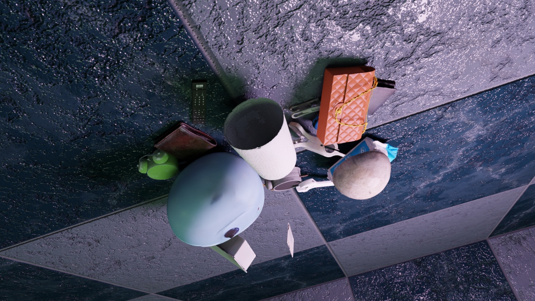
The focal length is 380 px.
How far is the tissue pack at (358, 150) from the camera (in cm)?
116.8
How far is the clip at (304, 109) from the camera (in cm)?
91.3
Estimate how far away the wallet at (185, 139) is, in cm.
93.7
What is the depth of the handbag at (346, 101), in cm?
86.3
